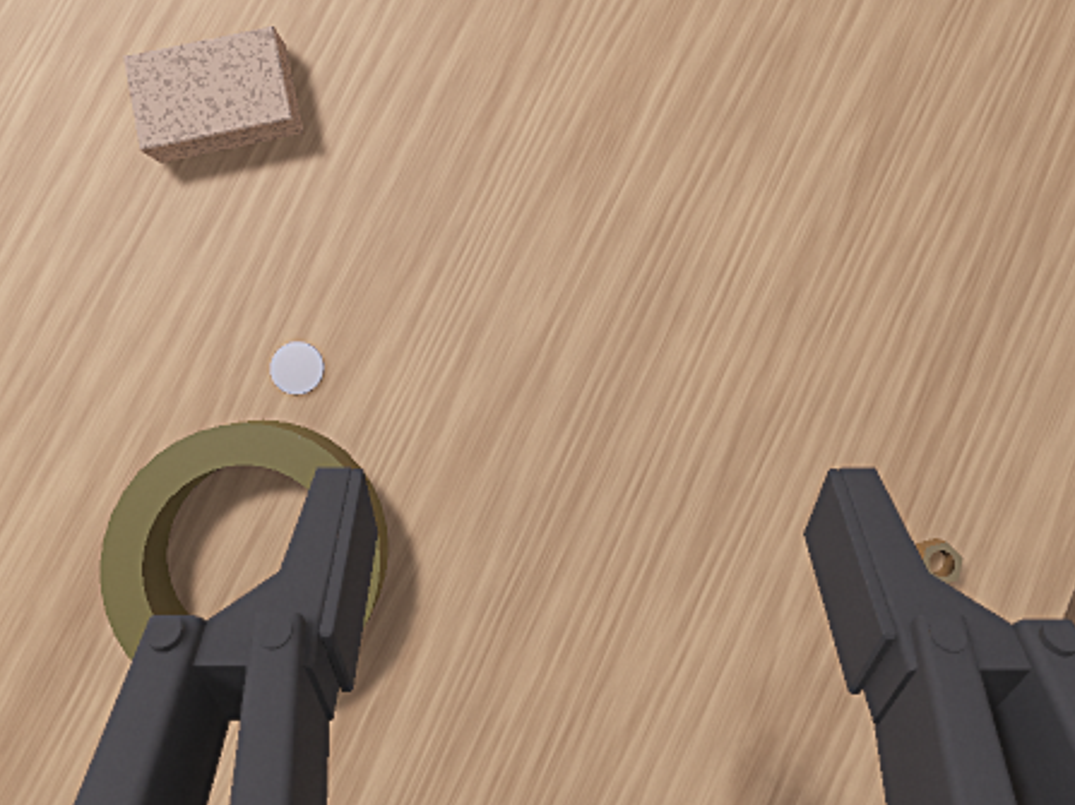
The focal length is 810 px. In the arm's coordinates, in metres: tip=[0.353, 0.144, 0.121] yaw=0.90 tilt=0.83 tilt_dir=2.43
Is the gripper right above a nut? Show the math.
Nut: pixel (948, 553)
Where the gripper would land if lowered vertically: (537, 424)
Error right in the image ≈ 0.172 m
Error up in the image ≈ -0.055 m
Image right, in the arm's axes = (cos(yaw), sin(yaw)) = (cos(0.90), sin(0.90)) = (0.622, 0.783)
Image up, in the arm's axes = (-sin(yaw), cos(yaw)) = (-0.783, 0.622)
Move = error right * image right + error up * image up = 0.172 * (0.622, 0.783) + (-0.055) * (-0.783, 0.622) = (0.150, 0.100) m
Goal = tip + move = (0.353, 0.144) + (0.150, 0.100) = (0.503, 0.244) m
Distance to move = sqrt(0.150^2 + 0.100^2) = 0.180 m
Lined up (within 0.02 m)? 0.180 >= 0.02, so no
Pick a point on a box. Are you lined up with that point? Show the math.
Box: pixel (212, 94)
Where the gripper would land if lowered vertically: (537, 424)
Error right in the image ≈ -0.135 m
Error up in the image ≈ 0.138 m
Image right, in the arm's axes = (cos(yaw), sin(yaw)) = (cos(0.90), sin(0.90)) = (0.622, 0.783)
Image up, in the arm's axes = (-sin(yaw), cos(yaw)) = (-0.783, 0.622)
Move = error right * image right + error up * image up = -0.135 * (0.622, 0.783) + 0.138 * (-0.783, 0.622) = (-0.192, -0.020) m
Goal = tip + move = (0.353, 0.144) + (-0.192, -0.020) = (0.161, 0.124) m
Distance to move = sqrt((-0.192)^2 + (-0.020)^2) = 0.193 m
Lined up (within 0.02 m)? 0.193 >= 0.02, so no
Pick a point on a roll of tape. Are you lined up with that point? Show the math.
Roll of tape: pixel (164, 496)
Where the gripper would land if lowered vertically: (537, 424)
Error right in the image ≈ -0.147 m
Error up in the image ≈ -0.026 m
Image right, in the arm's axes = (cos(yaw), sin(yaw)) = (cos(0.90), sin(0.90)) = (0.622, 0.783)
Image up, in the arm's axes = (-sin(yaw), cos(yaw)) = (-0.783, 0.622)
Move = error right * image right + error up * image up = -0.147 * (0.622, 0.783) + (-0.026) * (-0.783, 0.622) = (-0.071, -0.131) m
Goal = tip + move = (0.353, 0.144) + (-0.071, -0.131) = (0.282, 0.013) m
Distance to move = sqrt((-0.071)^2 + (-0.131)^2) = 0.149 m
Lined up (within 0.02 m)? 0.149 >= 0.02, so no
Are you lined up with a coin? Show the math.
Coin: pixel (297, 368)
Where the gripper would land if lowered vertically: (537, 424)
Error right in the image ≈ -0.103 m
Error up in the image ≈ 0.025 m
Image right, in the arm's axes = (cos(yaw), sin(yaw)) = (cos(0.90), sin(0.90)) = (0.622, 0.783)
Image up, in the arm's axes = (-sin(yaw), cos(yaw)) = (-0.783, 0.622)
Move = error right * image right + error up * image up = -0.103 * (0.622, 0.783) + 0.025 * (-0.783, 0.622) = (-0.084, -0.065) m
Goal = tip + move = (0.353, 0.144) + (-0.084, -0.065) = (0.269, 0.079) m
Distance to move = sqrt((-0.084)^2 + (-0.065)^2) = 0.106 m
Lined up (within 0.02 m)? 0.106 >= 0.02, so no
